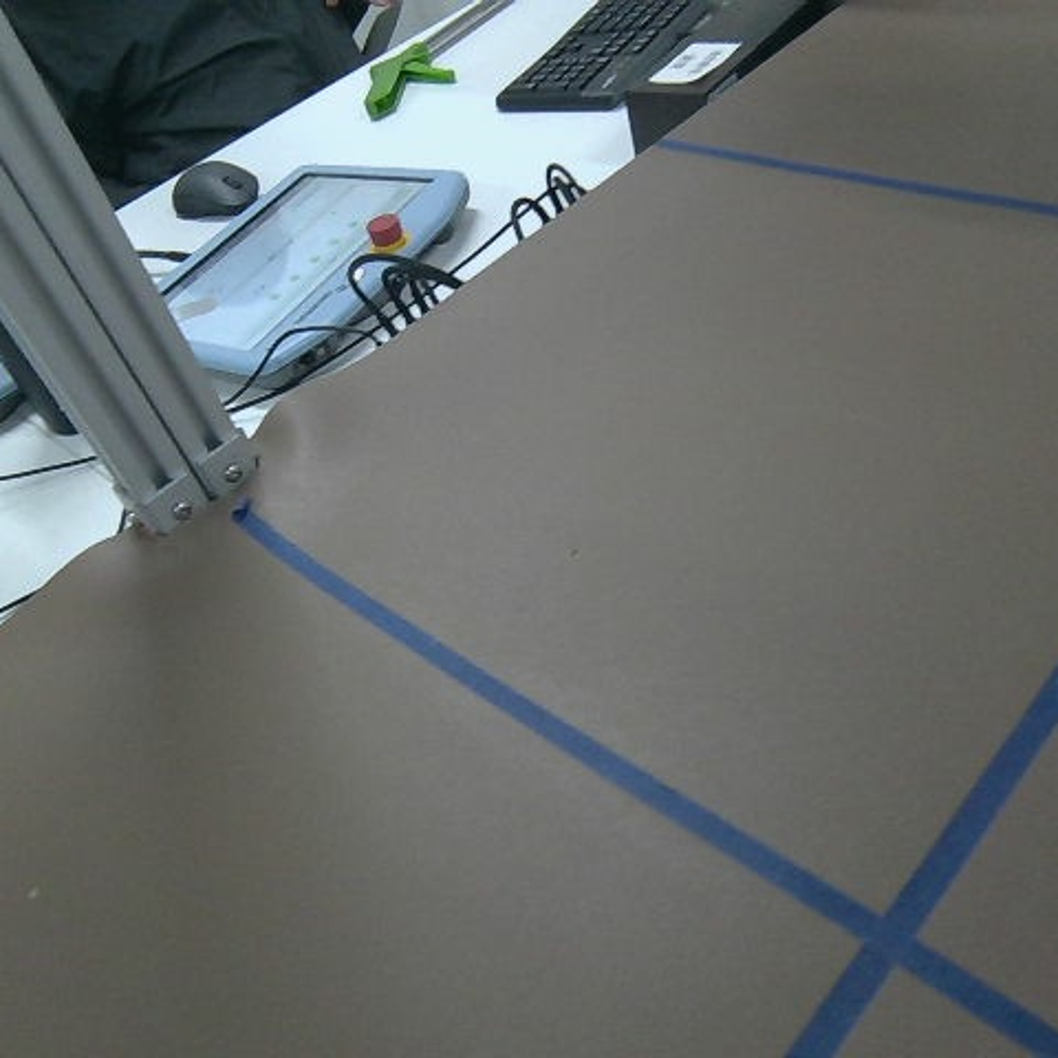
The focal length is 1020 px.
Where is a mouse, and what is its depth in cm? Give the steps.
Location: (214, 186)
Edge pixels: (173, 191), (258, 191)
Size in pixels = 258 - 173 = 85 px
Actual size: about 8.8 cm
Depth = focal length * actual size / size in pixels = 1020 * 8.8 / 85 = 105.6 cm
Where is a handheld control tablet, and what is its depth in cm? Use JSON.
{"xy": [303, 232], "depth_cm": 88.3}
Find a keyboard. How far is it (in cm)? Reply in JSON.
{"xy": [631, 42], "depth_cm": 103.6}
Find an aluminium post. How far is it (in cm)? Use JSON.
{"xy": [49, 289], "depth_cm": 44.4}
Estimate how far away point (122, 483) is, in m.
0.507
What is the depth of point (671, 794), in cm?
34.9
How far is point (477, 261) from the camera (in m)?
0.836
